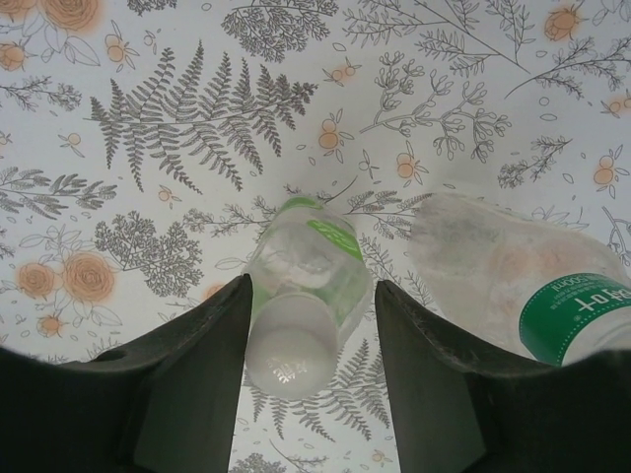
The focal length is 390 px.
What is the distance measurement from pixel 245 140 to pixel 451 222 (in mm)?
154

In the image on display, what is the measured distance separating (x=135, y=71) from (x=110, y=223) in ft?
0.36

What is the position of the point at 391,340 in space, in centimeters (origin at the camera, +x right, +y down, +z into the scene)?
(2.2, 3.1, 11.6)

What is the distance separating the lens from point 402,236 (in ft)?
0.93

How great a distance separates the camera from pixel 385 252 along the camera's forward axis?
28.6 centimetres

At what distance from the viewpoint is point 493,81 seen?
25.9 centimetres

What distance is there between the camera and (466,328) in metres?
0.18

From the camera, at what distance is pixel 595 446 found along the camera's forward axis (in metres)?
0.04

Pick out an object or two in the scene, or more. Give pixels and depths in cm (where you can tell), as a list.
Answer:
- pale cap (287, 355): 11.9 cm
- short green-tinted bottle (315, 250)
- slim colourless bottle (493, 265): 16.7 cm

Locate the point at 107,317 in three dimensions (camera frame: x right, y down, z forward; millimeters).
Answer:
(-165, 65, 304)

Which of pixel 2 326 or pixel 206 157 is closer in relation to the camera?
pixel 206 157

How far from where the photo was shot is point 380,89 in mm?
262

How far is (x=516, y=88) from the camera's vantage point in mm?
259

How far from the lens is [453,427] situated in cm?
6.5

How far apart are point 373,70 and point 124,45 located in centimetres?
16.8

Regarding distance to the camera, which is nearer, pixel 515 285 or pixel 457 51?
pixel 515 285

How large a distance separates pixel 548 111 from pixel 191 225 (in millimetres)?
263
